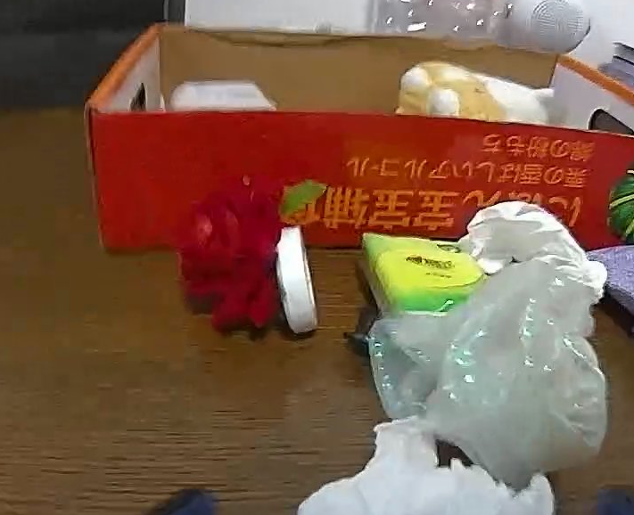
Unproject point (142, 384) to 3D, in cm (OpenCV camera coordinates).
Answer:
(-6.4, 4.4, 23.1)

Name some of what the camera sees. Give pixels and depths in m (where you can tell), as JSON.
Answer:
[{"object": "small white lid", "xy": [297, 278], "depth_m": 0.237}, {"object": "bunched clear plastic bag", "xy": [502, 367]}, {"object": "green packet", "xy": [422, 273], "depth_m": 0.262}, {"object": "red cardboard box", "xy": [395, 189], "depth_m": 0.309}, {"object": "red fabric flower", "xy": [234, 260], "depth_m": 0.242}]

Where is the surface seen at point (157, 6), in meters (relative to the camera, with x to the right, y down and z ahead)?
(-0.132, -0.203, 0.501)

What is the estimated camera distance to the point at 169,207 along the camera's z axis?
302mm

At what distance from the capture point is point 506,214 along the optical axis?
0.283 m

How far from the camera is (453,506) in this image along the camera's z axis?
13.2cm

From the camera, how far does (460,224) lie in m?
0.322

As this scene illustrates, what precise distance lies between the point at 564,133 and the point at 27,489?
27.3cm

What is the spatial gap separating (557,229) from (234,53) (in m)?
0.306

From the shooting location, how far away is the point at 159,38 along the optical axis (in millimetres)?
469

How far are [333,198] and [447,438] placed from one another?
16.7cm

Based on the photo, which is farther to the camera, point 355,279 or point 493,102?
point 493,102

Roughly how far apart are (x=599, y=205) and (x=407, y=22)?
0.341 metres

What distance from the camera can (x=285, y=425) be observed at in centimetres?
21.7

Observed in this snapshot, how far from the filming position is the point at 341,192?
30.7 cm

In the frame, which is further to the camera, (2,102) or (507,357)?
(2,102)

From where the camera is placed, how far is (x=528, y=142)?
30.1 centimetres

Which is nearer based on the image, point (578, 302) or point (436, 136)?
point (578, 302)
